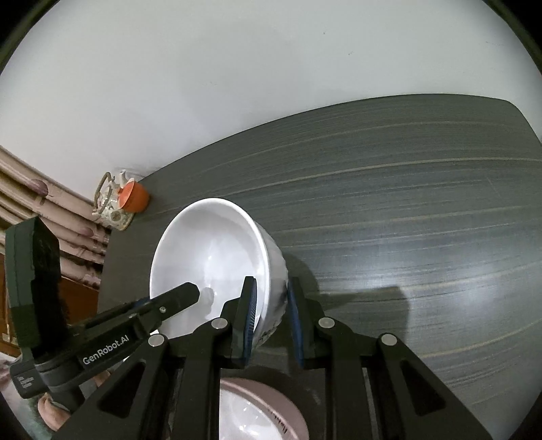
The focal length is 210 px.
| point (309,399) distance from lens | 6.8 inches |
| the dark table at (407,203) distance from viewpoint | 7.9 inches |
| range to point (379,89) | 9.8 inches |
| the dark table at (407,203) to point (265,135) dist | 9.8 inches |
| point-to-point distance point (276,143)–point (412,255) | 10.0 inches |
